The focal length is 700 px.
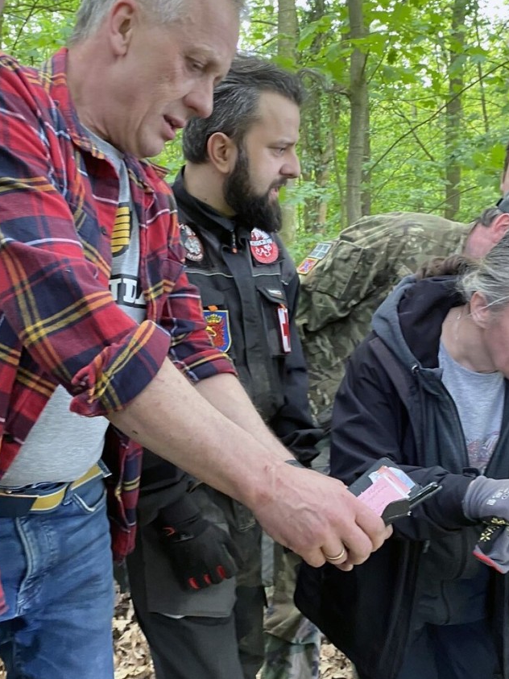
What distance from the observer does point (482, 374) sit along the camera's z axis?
2.35m

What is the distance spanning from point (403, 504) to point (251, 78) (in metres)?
1.71

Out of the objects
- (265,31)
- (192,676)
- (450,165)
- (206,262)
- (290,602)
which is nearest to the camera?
(192,676)

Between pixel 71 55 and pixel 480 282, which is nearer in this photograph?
pixel 71 55

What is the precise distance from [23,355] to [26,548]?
20.0 inches

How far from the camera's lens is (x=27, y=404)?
1.42 meters

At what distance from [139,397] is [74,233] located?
32 cm

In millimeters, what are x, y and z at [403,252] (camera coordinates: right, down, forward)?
(687, -401, 3276)

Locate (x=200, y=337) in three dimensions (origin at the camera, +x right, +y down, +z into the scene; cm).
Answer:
(-15, 0, 192)

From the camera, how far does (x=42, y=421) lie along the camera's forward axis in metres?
1.55

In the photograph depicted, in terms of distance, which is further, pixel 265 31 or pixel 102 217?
pixel 265 31

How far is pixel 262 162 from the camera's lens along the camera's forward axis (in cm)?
263

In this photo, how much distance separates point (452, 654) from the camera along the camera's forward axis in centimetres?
249

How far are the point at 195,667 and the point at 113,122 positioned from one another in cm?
156

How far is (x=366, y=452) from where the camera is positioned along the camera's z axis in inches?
87.8

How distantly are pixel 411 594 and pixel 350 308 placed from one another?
1.41 meters

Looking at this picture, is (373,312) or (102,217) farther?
(373,312)

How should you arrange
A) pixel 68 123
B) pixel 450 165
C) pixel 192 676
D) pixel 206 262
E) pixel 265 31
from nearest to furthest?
pixel 68 123
pixel 192 676
pixel 206 262
pixel 450 165
pixel 265 31

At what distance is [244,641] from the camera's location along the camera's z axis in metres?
2.52

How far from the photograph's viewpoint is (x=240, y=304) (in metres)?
2.60

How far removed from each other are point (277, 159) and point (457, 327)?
92cm

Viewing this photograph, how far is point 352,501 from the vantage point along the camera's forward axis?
4.64 feet

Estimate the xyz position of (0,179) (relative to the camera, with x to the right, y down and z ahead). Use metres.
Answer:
(-0.44, -0.27, 1.21)
